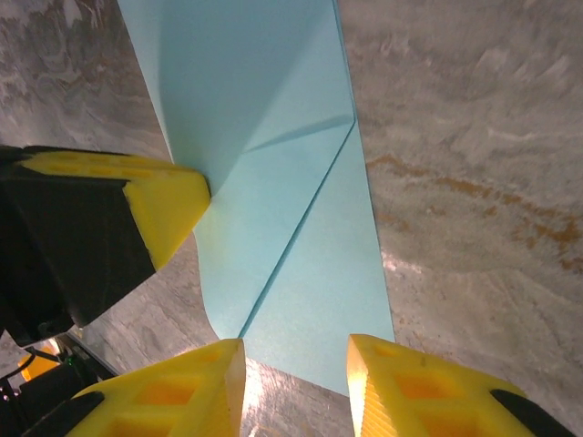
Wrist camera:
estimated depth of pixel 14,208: 10.6cm
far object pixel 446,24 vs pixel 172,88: pixel 172,88
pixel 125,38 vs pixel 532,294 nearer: pixel 532,294
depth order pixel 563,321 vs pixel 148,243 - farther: pixel 148,243
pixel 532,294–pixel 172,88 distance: 14.7cm
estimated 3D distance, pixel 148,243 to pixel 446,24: 11.2cm
